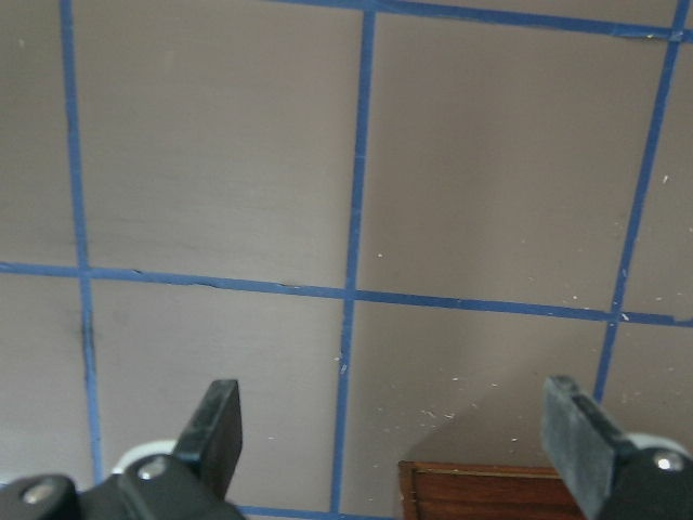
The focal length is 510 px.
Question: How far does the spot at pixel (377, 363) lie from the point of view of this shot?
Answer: 46.8 cm

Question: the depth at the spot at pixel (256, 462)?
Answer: 49.6 cm

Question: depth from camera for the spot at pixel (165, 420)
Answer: 48.6 cm

